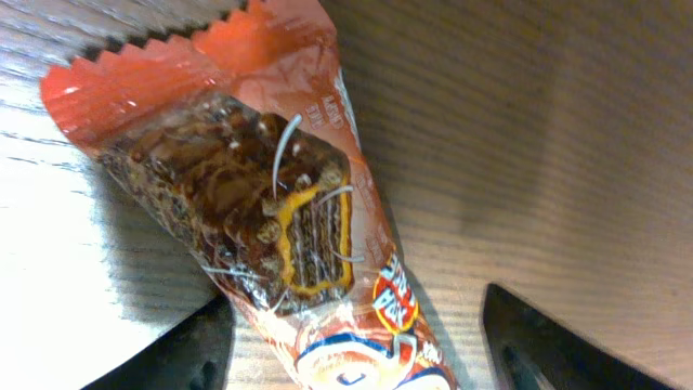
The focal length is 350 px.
the surface at 409,189 vs the surface at 266,205 nearer camera = The surface at 266,205
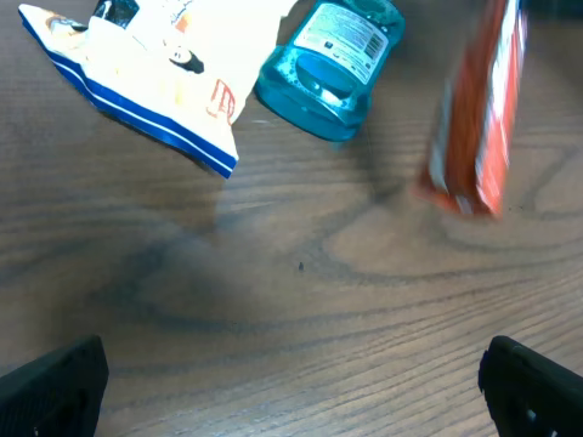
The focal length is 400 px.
the surface at 456,29 vs the surface at 516,239 nearer camera = The surface at 516,239
